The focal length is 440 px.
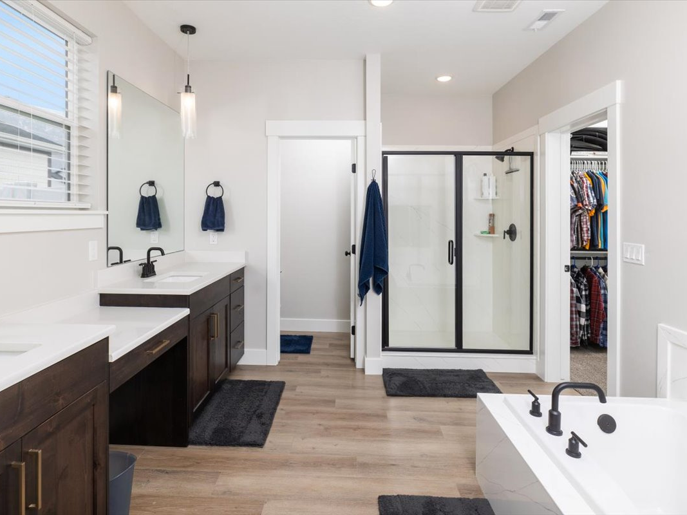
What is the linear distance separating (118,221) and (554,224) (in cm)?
313

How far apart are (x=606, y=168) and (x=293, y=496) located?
4.50m

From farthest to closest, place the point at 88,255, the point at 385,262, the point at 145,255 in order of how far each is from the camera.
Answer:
the point at 385,262, the point at 145,255, the point at 88,255

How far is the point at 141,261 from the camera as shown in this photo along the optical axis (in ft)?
9.90

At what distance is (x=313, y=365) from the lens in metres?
3.94

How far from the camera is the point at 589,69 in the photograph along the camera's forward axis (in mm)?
2837

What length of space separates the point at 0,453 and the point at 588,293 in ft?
15.3

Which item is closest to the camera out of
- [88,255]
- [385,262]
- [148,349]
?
[148,349]

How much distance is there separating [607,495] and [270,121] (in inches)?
134

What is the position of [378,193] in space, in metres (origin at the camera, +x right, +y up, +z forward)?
(0.28, 0.52, 3.62)

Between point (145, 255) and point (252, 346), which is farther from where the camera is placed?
point (252, 346)

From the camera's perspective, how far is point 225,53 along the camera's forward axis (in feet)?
11.9

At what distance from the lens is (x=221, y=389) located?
3.30 metres

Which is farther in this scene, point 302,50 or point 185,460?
point 302,50

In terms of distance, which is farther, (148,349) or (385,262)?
(385,262)

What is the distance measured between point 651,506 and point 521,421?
1.94 ft

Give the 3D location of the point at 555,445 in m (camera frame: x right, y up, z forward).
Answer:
(0.82, -0.73, 1.71)

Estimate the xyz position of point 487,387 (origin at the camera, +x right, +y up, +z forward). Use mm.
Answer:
(1088, -988, 3353)

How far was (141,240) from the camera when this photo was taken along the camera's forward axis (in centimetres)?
302

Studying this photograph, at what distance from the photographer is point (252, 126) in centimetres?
380

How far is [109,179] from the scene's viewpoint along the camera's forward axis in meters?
2.61

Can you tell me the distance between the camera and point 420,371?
147 inches

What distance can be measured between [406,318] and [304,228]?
1.81 metres
